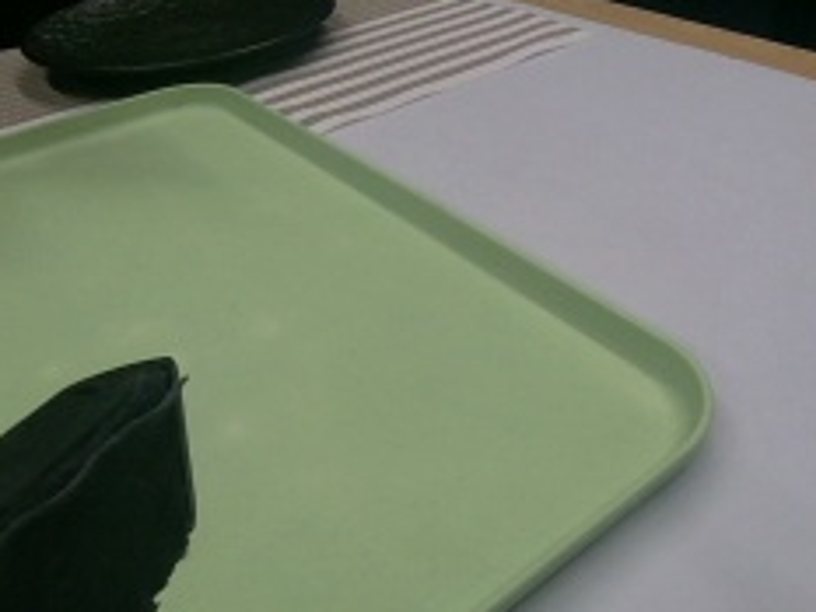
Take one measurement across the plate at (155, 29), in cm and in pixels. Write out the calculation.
Real size ≈ 20.3 cm
Edge pixels: (22, 50), (334, 5)
Apparent size = √((334 - 22)² + (50 - 5)²) = 315 px
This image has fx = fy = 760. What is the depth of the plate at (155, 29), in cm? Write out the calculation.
Distance = focal length · real size / apparent size = 760 · 20.3 / 315 = 49.0 cm
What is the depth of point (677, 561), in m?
0.189
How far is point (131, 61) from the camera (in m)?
0.479
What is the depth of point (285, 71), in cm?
47.8
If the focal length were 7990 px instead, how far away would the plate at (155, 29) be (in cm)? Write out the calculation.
Distance = focal length · real size / apparent size = 7990 · 20.3 / 315 = 514.9 cm
